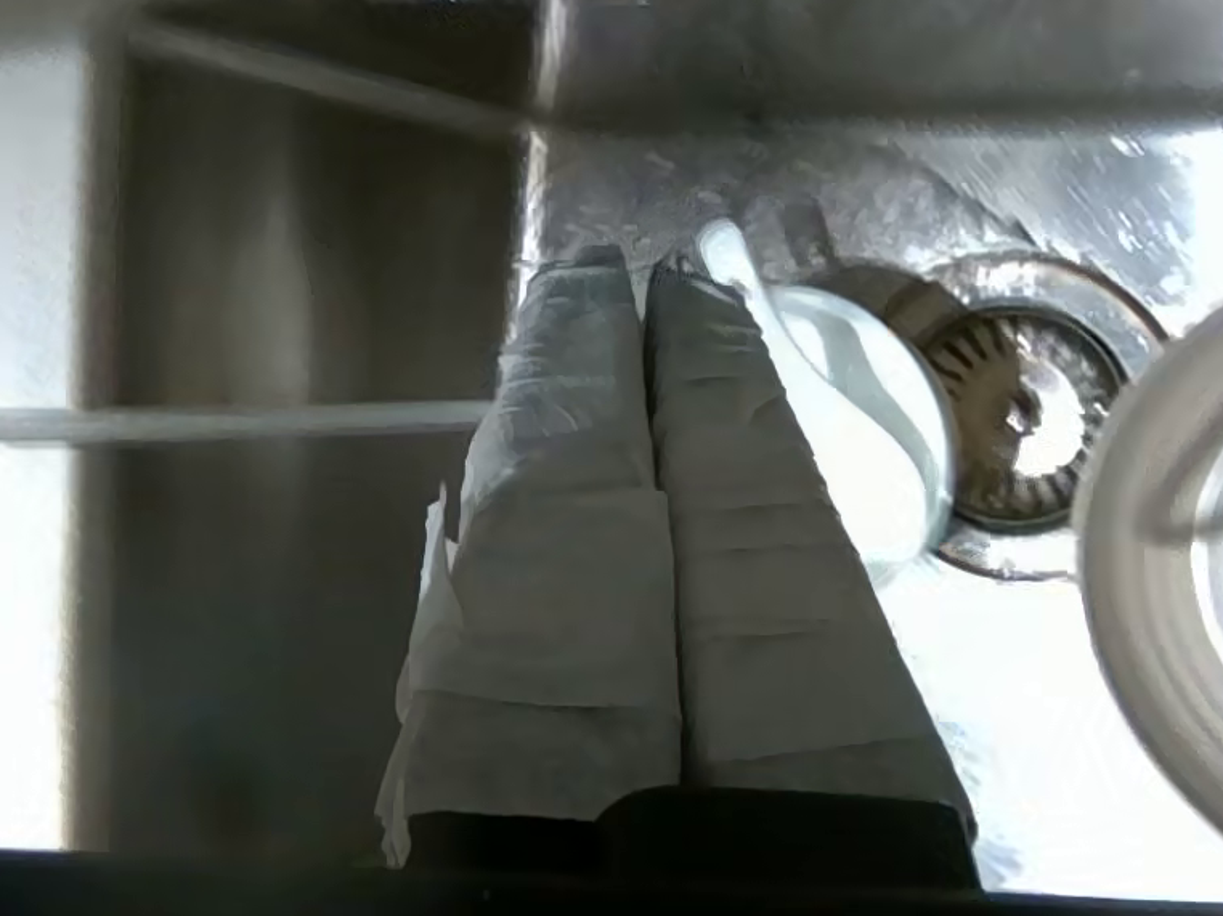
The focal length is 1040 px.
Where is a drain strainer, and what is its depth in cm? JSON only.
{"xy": [1031, 376], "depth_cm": 34.9}
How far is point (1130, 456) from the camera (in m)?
0.32
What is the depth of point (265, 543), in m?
0.44
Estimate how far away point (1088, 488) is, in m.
0.32
